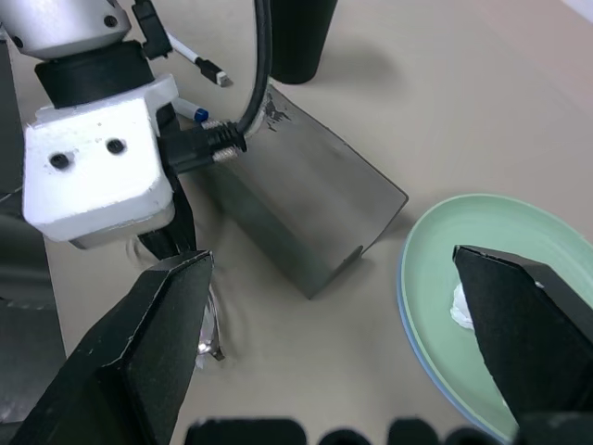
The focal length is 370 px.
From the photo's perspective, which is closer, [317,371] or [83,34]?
[83,34]

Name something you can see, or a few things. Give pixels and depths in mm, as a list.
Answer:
- case (296,213): 271 mm

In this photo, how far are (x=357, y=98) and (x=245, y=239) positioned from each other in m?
0.207

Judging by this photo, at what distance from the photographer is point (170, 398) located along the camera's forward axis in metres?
0.072

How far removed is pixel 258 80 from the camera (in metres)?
0.157

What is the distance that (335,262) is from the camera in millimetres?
260

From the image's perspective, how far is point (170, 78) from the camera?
0.176 metres

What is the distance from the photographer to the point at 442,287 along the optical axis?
0.276 m

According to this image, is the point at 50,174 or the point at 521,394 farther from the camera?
the point at 50,174

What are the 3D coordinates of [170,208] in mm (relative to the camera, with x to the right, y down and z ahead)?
(-48, -6, 145)

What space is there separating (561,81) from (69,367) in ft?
1.895

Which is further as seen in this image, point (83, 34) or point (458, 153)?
point (458, 153)

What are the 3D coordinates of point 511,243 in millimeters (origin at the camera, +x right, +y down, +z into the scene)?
(186, 17, 305)

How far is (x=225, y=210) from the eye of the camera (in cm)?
28.5

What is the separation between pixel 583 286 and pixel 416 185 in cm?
15.6

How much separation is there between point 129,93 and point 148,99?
0.048ft

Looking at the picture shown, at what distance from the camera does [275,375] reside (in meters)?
0.237

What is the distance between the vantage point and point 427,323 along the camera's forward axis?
0.258m
